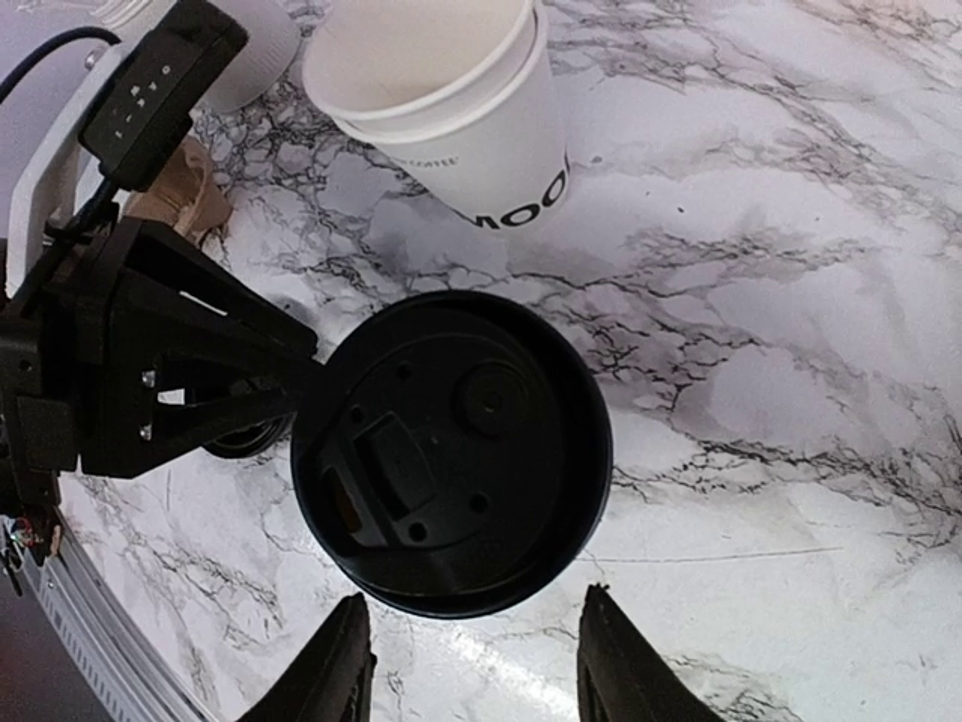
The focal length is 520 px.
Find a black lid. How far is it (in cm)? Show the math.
Position in the image: (453, 455)
Edge pixels: (341, 567), (566, 343)
Apparent size = √((566 - 341)² + (567 - 343)²) = 317 px
Real size ≈ 7.9 cm
Depth = focal length × real size / apparent size = 520 × 7.9 / 317 = 13.0 cm
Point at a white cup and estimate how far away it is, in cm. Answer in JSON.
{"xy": [472, 94], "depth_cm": 14.4}
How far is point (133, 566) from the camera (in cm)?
31.8
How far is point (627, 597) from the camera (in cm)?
20.5
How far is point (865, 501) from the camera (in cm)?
17.6
